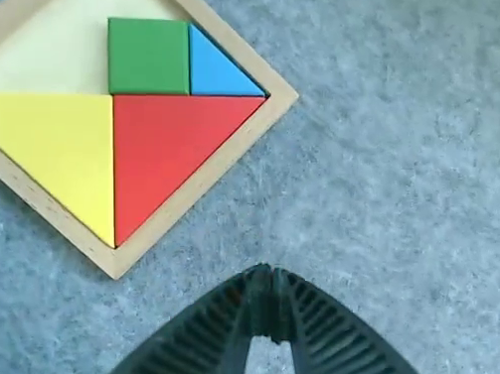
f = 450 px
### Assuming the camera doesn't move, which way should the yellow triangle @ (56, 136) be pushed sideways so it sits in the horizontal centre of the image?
right

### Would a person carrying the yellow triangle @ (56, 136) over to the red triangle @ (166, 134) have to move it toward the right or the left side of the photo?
right

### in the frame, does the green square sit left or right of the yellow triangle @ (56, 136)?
right

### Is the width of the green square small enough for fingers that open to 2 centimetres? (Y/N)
N

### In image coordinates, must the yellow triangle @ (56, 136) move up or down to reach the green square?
up

